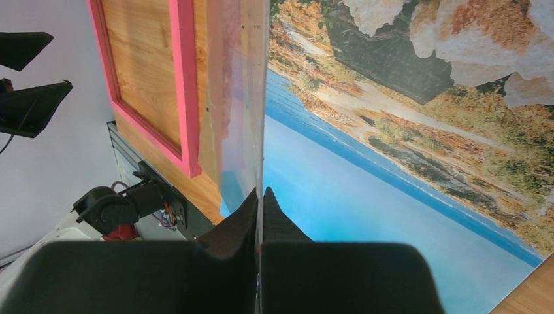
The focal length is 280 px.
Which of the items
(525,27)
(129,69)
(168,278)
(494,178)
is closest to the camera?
(168,278)

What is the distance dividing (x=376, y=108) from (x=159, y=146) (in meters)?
0.402

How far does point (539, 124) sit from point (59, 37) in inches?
31.87

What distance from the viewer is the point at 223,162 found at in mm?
373

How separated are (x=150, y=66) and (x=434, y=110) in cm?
42.6

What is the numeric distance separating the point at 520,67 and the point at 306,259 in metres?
0.171

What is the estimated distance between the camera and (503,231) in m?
0.169

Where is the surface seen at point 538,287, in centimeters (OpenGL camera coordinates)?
(15.8, -7.9, -16.7)

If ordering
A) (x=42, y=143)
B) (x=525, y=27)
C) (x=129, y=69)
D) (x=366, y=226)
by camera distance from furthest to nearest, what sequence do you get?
(x=42, y=143)
(x=129, y=69)
(x=366, y=226)
(x=525, y=27)

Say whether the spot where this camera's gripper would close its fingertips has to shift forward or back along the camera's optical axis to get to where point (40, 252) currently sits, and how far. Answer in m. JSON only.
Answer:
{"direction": "back", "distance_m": 0.115}

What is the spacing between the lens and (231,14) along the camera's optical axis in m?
0.269

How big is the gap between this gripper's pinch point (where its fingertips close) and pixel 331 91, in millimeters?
113

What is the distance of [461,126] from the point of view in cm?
16.6

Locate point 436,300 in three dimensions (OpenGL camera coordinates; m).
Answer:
(0.018, -0.016, -0.031)

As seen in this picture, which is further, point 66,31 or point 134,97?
point 66,31

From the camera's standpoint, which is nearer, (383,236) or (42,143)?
(383,236)

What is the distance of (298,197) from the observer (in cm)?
29.0

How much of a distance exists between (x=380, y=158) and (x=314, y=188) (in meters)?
0.078

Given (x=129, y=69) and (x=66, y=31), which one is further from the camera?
(x=66, y=31)

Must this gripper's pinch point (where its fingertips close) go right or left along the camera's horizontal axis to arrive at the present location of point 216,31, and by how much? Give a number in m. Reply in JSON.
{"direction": "left", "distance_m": 0.055}

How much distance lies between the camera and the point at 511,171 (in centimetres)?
15.6

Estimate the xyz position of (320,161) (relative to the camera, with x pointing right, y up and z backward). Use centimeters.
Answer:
(4.1, -0.5, -25.3)

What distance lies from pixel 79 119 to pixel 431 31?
2.649 ft

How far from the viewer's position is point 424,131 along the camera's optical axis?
0.182m

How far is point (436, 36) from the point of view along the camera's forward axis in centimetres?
16.1

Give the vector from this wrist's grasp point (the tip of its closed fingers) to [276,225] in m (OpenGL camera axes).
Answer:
(0.006, -0.003, 0.057)

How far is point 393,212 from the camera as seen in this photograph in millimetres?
218
